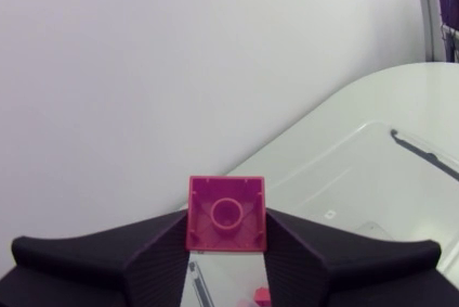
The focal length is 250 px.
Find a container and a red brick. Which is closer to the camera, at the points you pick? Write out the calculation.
Container: pixel (431, 204), depth ≈ 30.3 cm
Red brick: pixel (227, 213), depth ≈ 9.9 cm
Depths: 9.9 < 30.3
Closer to the camera: red brick
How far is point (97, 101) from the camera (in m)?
0.392
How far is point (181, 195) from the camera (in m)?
0.559
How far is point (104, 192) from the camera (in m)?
0.457
